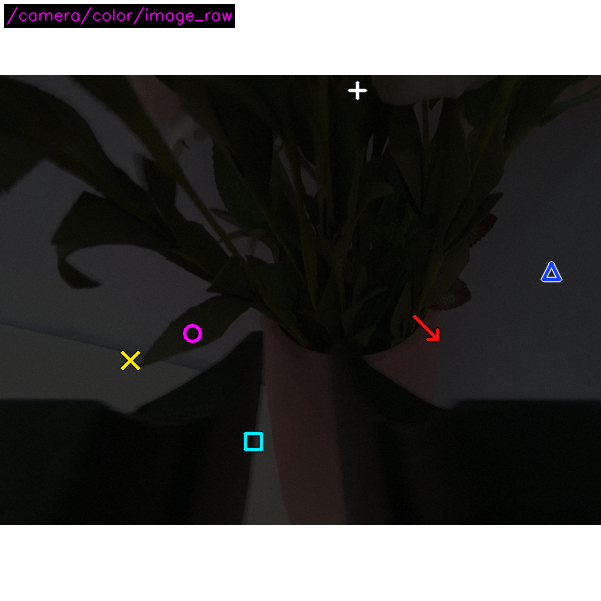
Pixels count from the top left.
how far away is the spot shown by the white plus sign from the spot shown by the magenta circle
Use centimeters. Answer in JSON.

{"value_cm": 8.2}

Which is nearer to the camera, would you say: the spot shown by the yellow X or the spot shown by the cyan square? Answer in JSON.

{"value": "spot shown by the cyan square"}

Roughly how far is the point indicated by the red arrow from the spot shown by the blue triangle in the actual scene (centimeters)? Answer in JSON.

{"value_cm": 15.1}

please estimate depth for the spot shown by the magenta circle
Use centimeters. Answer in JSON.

{"value_cm": 10.1}

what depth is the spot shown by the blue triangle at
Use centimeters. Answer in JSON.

{"value_cm": 25.9}

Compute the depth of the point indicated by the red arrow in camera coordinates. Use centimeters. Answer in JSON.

{"value_cm": 17.0}

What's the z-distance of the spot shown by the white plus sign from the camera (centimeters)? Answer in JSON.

{"value_cm": 10.3}

